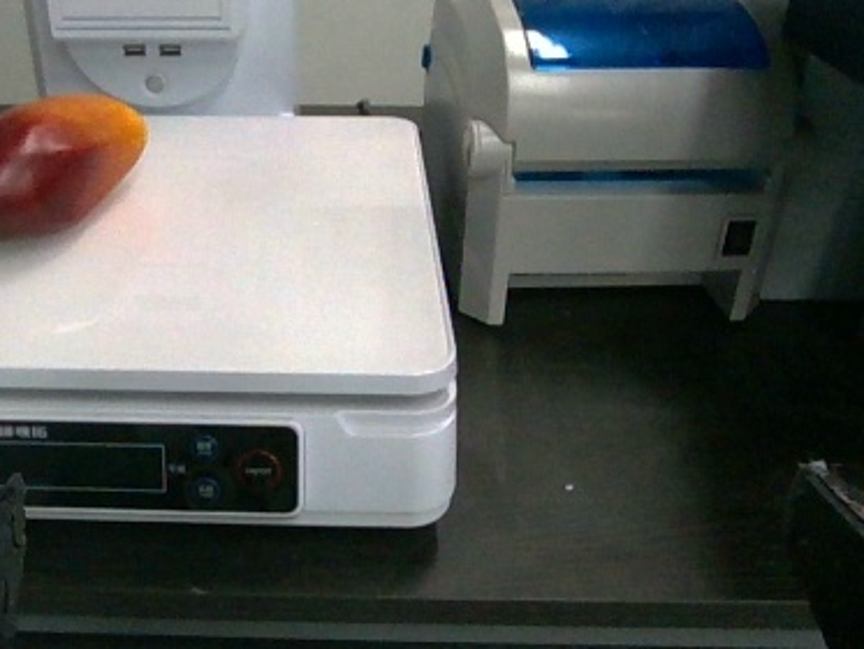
Query: Distance from the end of the fingers to the mango, please.
Result: 35.0 centimetres.
